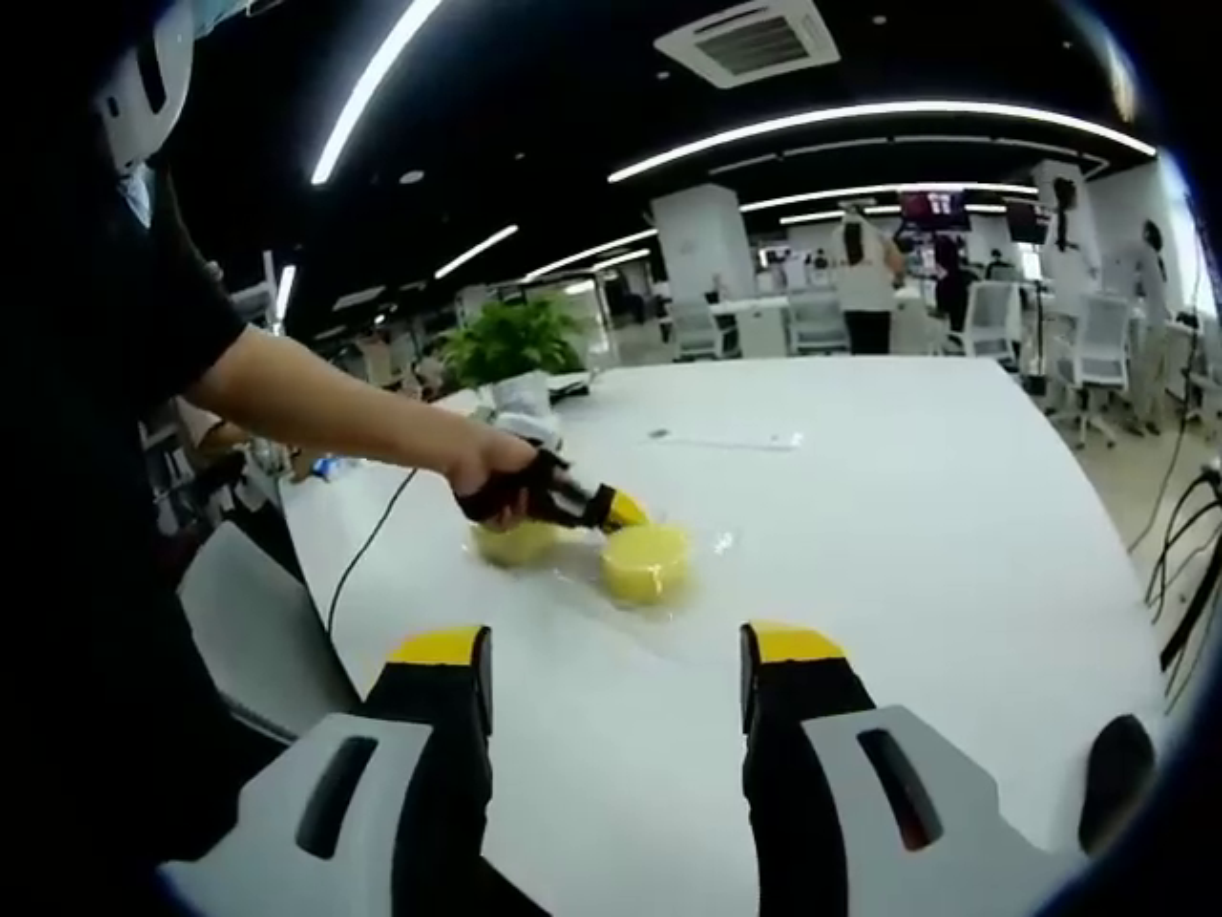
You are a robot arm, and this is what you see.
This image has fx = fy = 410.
Is the yellow silicone block seen at 642,554 positioned nearer to the camera than the plant, or farther away from it? Answer with closer or farther.
closer
Does the yellow silicone block seen at 642,554 measure less than 4 centimetres in width? (yes/no)
no
To put the yellow silicone block seen at 642,554 at the plant, which way in the frame must it move? Answer with up or down.
up
